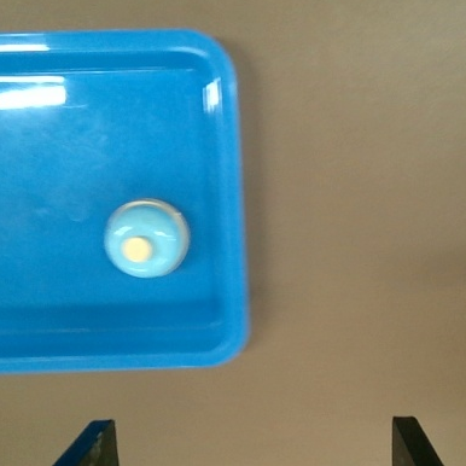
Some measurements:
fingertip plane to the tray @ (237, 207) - 20.6 cm
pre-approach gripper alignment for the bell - 9.1 cm to the left / 5.1 cm up
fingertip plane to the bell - 19.5 cm
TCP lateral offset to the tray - 2.4 cm to the left
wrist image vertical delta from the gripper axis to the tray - 7.5 cm up
